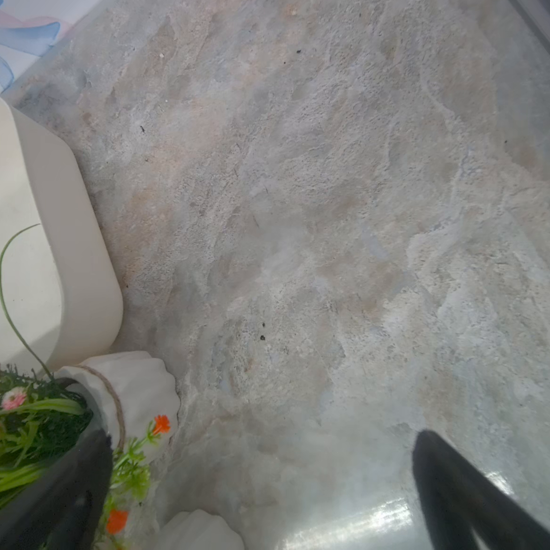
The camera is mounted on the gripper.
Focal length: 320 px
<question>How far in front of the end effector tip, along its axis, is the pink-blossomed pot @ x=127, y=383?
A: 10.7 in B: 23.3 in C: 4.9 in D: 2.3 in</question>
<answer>C: 4.9 in</answer>
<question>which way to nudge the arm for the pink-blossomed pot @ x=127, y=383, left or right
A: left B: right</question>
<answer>A: left</answer>
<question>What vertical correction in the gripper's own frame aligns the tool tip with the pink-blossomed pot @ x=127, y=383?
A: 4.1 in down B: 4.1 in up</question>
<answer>A: 4.1 in down</answer>
